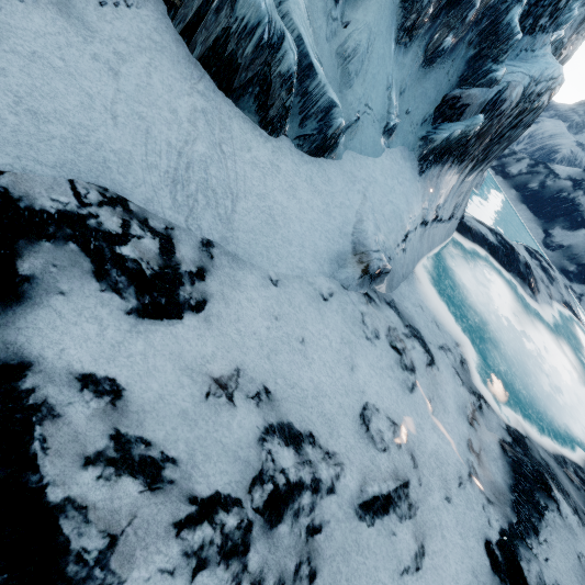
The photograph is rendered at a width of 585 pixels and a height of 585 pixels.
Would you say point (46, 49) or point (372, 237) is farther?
point (372, 237)

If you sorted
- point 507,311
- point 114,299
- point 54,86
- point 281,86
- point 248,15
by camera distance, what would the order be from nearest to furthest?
point 114,299 < point 54,86 < point 248,15 < point 281,86 < point 507,311

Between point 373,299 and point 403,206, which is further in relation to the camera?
point 403,206

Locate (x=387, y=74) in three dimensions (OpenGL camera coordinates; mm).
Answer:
(2473, 5598, -9371)

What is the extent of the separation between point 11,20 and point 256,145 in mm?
3586

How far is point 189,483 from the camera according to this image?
3.57 m

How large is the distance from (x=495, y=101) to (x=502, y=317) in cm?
902

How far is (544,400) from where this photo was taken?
13.7 meters

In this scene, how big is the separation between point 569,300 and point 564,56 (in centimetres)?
1543

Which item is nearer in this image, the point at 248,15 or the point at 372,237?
the point at 248,15

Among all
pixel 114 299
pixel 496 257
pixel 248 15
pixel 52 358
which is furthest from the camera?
pixel 496 257

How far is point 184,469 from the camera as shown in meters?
3.64

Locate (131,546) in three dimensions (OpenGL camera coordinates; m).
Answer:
(-1.40, -2.21, -2.96)

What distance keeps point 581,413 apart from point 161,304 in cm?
1951

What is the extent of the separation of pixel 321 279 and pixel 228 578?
5.13 meters

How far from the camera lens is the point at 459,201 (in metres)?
14.6

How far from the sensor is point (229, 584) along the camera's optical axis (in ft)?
10.8

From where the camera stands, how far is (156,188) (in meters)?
5.32

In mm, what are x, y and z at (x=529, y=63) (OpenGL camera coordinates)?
(7810, 7501, -11873)

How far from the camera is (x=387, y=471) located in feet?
18.3

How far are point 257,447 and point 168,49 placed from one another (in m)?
6.16

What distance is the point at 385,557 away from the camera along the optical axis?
4823 mm

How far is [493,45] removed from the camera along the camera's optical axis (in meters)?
10.2
